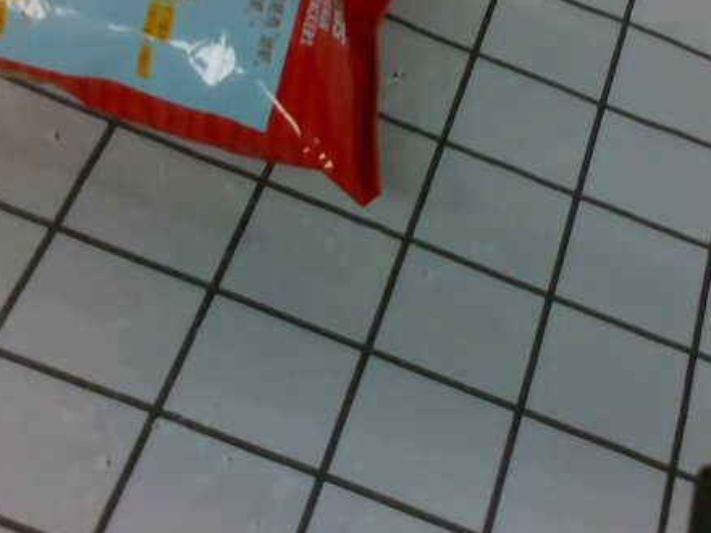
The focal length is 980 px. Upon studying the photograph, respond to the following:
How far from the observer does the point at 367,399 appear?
0.898 feet

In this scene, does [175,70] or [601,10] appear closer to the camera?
[175,70]

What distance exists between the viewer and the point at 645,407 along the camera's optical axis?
28.9 cm

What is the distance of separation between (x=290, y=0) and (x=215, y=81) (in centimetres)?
2.9

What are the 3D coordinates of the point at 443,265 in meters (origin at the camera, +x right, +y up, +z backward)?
(0.027, 0.000, -0.296)

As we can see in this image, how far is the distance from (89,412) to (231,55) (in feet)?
0.328

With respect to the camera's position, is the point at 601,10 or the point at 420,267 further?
the point at 601,10

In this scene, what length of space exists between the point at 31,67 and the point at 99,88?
0.057 feet

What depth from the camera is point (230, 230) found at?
0.944ft

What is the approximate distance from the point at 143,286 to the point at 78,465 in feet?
0.171

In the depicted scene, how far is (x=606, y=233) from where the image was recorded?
0.313m

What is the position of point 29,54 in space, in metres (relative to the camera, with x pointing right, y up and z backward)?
(-0.083, 0.054, -0.254)

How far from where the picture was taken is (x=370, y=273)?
0.953 ft

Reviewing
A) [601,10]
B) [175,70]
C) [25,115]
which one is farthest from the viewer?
[601,10]

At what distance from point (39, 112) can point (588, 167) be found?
17.3cm

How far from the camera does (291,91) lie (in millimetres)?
256

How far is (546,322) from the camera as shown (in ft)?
0.968

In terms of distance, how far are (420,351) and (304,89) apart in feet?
0.270

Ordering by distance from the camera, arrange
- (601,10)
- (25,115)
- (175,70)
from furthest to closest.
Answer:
(601,10), (25,115), (175,70)

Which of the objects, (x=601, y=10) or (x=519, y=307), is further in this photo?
(x=601, y=10)

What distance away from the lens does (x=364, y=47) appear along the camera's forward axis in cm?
27.5

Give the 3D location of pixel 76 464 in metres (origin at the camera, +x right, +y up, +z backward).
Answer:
(-0.071, -0.050, -0.252)

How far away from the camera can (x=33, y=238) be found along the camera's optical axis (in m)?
0.275
